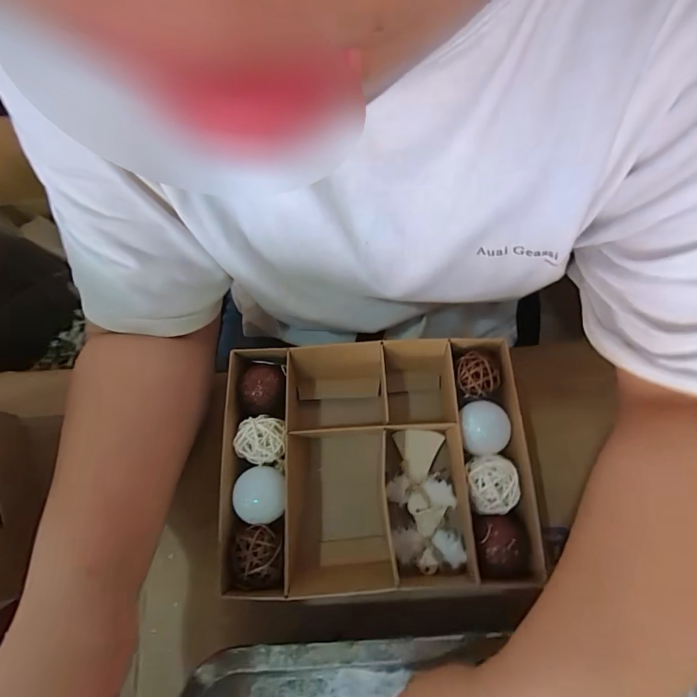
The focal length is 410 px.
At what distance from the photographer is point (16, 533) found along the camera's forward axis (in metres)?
0.269

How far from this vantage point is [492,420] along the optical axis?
11.86 inches

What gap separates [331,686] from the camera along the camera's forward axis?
0.898ft

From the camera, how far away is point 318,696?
27.2 cm

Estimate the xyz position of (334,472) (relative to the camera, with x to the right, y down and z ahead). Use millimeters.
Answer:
(-11, 95, 318)

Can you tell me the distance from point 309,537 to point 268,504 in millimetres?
42

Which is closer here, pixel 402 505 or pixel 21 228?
pixel 402 505

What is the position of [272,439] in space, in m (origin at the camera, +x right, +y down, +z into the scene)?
(-0.054, 0.064, 0.292)

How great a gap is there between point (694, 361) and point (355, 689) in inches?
11.04

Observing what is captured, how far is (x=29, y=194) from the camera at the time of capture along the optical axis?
0.581 metres

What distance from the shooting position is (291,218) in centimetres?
25.2

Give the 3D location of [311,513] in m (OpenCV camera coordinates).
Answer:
(-0.028, 0.122, 0.305)

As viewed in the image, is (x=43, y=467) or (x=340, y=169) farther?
(x=43, y=467)

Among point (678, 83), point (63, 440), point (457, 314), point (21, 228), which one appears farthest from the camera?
point (21, 228)

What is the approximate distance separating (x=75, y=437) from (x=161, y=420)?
49 millimetres

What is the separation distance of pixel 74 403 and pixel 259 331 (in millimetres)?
194

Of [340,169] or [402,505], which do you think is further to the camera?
[402,505]

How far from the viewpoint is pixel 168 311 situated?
29.2 cm

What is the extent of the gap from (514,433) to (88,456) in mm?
277

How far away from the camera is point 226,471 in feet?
0.936

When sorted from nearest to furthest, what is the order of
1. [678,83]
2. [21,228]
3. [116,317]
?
[678,83], [116,317], [21,228]

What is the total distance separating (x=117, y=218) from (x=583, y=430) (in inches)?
14.71

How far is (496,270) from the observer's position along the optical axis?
10.58 inches
